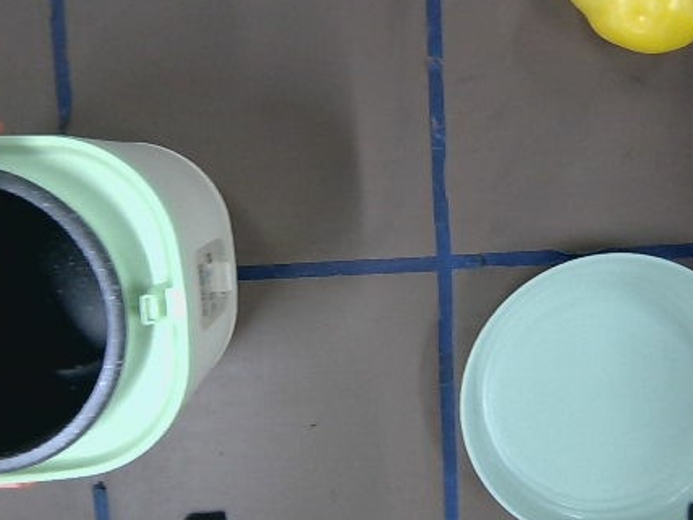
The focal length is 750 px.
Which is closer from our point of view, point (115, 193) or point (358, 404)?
point (115, 193)

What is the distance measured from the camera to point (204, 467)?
0.536 meters

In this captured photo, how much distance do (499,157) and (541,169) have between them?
1.14 inches

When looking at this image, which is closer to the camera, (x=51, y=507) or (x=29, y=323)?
(x=29, y=323)

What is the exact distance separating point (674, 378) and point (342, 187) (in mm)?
258

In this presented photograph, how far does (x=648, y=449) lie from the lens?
50.1 cm

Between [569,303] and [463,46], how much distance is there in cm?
18.2

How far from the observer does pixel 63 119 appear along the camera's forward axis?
50.5 centimetres

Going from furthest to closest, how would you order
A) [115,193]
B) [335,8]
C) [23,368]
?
[335,8], [23,368], [115,193]

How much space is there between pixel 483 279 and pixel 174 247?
228 millimetres

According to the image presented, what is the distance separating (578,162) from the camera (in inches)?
19.01

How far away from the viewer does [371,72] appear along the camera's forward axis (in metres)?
0.485

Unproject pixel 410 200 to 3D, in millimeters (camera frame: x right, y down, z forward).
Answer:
(43, -40, 496)

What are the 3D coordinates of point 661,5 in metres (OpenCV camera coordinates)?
(0.183, -0.148, 0.420)

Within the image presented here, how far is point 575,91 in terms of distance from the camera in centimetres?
47.6

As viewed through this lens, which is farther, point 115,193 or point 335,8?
point 335,8

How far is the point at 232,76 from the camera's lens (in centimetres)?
49.2

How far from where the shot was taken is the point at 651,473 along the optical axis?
503mm

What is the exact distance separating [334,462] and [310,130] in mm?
230

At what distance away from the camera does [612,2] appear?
42.8 centimetres

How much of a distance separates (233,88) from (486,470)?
0.303 meters

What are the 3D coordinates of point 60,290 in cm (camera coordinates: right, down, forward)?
(-17.0, 1.8, 46.1)

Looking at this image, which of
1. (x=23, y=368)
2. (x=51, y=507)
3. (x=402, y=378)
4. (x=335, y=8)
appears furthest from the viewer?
(x=51, y=507)
